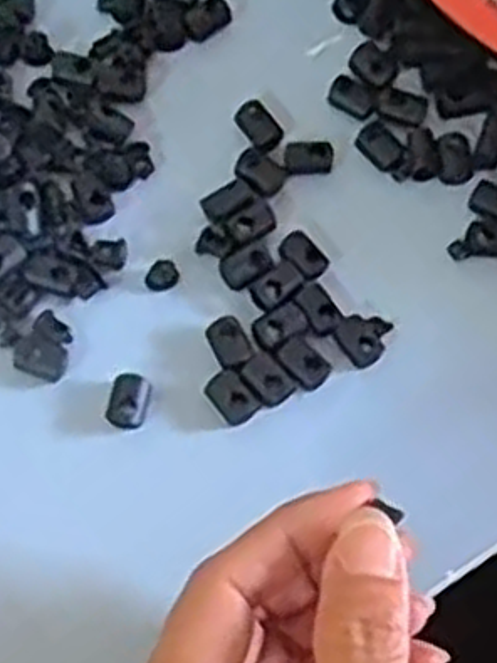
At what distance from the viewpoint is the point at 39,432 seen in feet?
1.10

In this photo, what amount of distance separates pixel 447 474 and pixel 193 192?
11.5 cm

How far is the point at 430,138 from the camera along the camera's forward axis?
37.4 centimetres

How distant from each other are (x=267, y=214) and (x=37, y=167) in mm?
72

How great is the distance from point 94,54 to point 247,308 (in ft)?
0.32

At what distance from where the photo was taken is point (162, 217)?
0.36 meters

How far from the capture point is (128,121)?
14.57 inches

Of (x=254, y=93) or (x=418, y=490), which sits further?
(x=254, y=93)

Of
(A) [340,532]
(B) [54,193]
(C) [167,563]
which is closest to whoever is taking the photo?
(A) [340,532]

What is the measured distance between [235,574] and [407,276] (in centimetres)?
12.7

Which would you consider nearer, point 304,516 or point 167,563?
point 304,516

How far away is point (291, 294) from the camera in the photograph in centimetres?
35.3

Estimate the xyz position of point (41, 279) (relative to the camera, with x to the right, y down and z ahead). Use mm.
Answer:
(-62, -15, 349)

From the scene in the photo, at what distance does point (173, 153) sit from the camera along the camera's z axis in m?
0.37

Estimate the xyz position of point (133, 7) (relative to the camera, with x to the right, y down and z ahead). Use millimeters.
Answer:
(-37, -104, 386)

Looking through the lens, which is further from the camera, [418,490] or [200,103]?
[200,103]

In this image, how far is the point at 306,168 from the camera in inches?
14.58

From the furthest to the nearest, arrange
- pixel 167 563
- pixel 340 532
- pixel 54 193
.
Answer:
pixel 54 193 > pixel 167 563 > pixel 340 532

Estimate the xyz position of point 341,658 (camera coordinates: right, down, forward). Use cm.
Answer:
(2.1, 7.3, 25.6)

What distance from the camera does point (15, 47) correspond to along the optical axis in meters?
0.38

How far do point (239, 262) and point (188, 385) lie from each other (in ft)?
0.14

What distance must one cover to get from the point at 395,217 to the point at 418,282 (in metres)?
0.02

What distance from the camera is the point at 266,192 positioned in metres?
0.37
